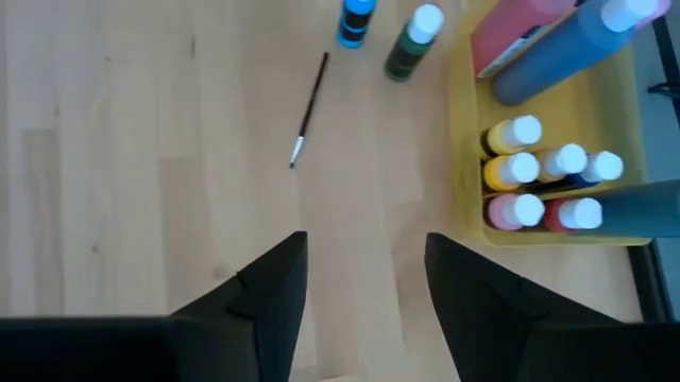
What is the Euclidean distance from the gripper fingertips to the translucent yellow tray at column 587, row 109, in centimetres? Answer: roughly 44.9 cm
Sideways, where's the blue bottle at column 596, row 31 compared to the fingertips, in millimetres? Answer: right: 199 mm
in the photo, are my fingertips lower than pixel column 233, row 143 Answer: yes
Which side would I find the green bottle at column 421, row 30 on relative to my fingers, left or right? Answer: right
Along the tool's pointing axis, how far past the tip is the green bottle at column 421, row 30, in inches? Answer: roughly 9.6 in
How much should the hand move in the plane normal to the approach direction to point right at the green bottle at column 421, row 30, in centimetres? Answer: right: 6.4 cm, then up: 8.1 cm
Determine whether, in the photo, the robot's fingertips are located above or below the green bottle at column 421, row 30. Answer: below
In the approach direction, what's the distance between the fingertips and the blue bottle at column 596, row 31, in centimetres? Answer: roughly 21.1 cm
